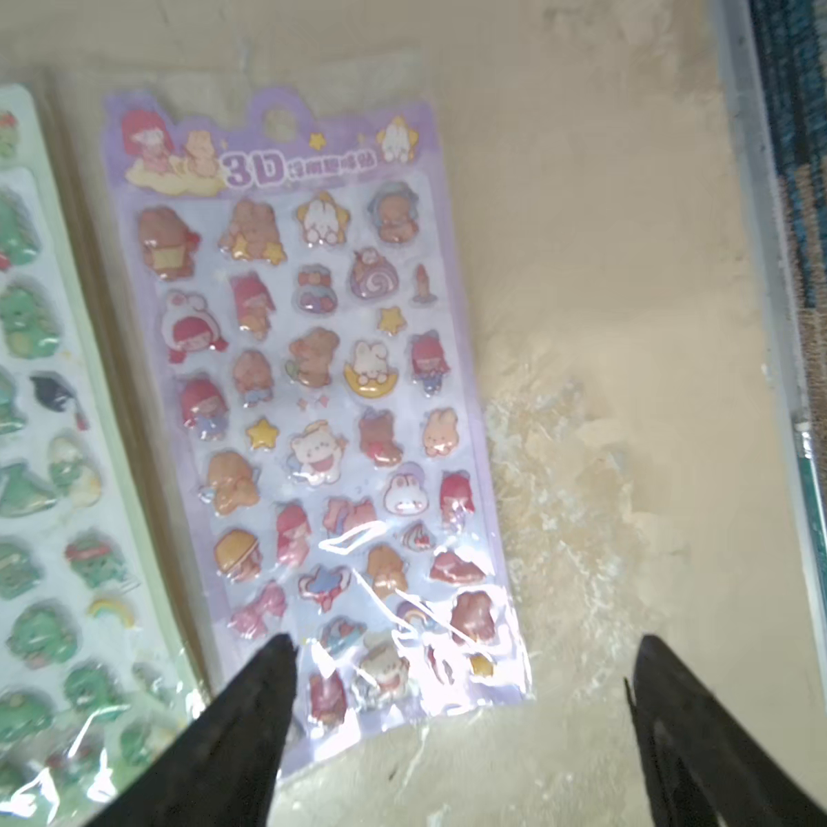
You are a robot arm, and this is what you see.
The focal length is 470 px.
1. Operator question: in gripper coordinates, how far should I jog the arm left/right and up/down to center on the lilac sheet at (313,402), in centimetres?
You'd move 5 centimetres left and 2 centimetres up.
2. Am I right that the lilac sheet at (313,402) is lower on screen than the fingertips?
No.
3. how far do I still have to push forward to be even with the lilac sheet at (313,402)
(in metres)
Roughly 0.08 metres ahead of the tips.
